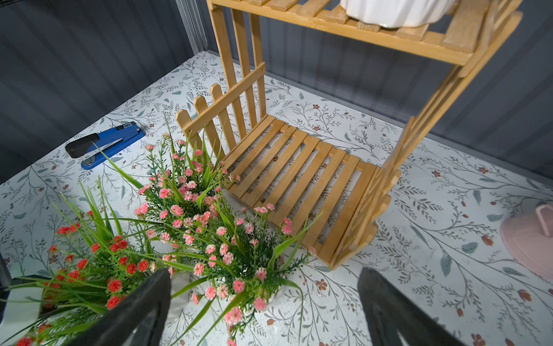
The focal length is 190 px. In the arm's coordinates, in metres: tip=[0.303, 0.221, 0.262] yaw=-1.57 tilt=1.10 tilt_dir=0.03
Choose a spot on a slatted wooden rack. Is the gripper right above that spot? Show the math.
Slatted wooden rack: at (484, 20)
Spot straight below the gripper: (278, 311)
Gap right in the picture ≈ 0.176 m
Gap up in the picture ≈ 0.171 m
Picture right, in the arm's axes = (cos(yaw), sin(yaw)) = (cos(-1.57), sin(-1.57)) = (0.001, -1.000)
Picture up, in the arm's axes = (-sin(yaw), cos(yaw)) = (1.000, 0.001)
Move = gap right × picture right + gap up × picture up = 0.176 × (0.001, -1.000) + 0.171 × (1.000, 0.001) = (0.171, -0.176) m
Goal = tip + move = (0.303, 0.221) + (0.171, -0.176) = (0.474, 0.045) m
Length of the move = √(0.171² + (-0.176)²) = 0.245 m
Lined up (within 0.02 m)? 0.245 ≥ 0.02, so no
